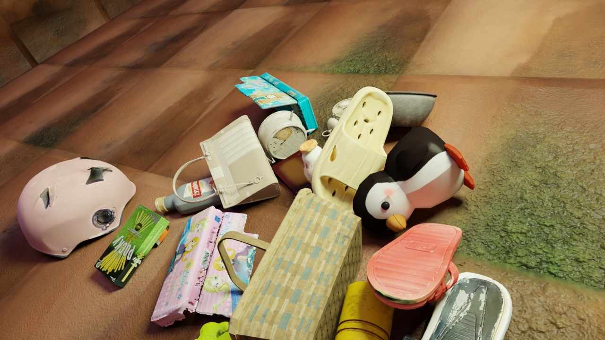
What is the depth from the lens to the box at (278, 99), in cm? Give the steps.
Edge pixels: (239, 79), (318, 127)
Real size across the line of sight ≈ 22.4 cm
Size in pixels = sqrt((318 - 239)^2 + (127 - 79)^2) = 92 px
Focal length ≈ 430 px
Depth = focal length * real size / size in pixels = 430 * 22.4 / 92 = 104.7 cm
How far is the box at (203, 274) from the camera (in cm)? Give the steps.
Edge pixels: (213, 206), (168, 326)
Real size across the line of sight ≈ 22.8 cm
Size in pixels = sqrt((213 - 168)^2 + (326 - 206)^2) = 128 px
Depth = focal length * real size / size in pixels = 430 * 22.8 / 128 = 76.6 cm
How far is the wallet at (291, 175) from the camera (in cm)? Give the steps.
Edge pixels: (279, 161), (296, 192)
Real size across the line of sight ≈ 7.6 cm
Size in pixels = sqrt((296 - 279)^2 + (192 - 161)^2) = 35 px
Depth = focal length * real size / size in pixels = 430 * 7.6 / 35 = 93.4 cm
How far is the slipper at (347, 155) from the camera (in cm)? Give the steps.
Edge pixels: (385, 92), (330, 202)
Real size across the line of sight ≈ 22.1 cm
Size in pixels = sqrt((385 - 330)^2 + (202 - 92)^2) = 123 px
Depth = focal length * real size / size in pixels = 430 * 22.1 / 123 = 77.3 cm
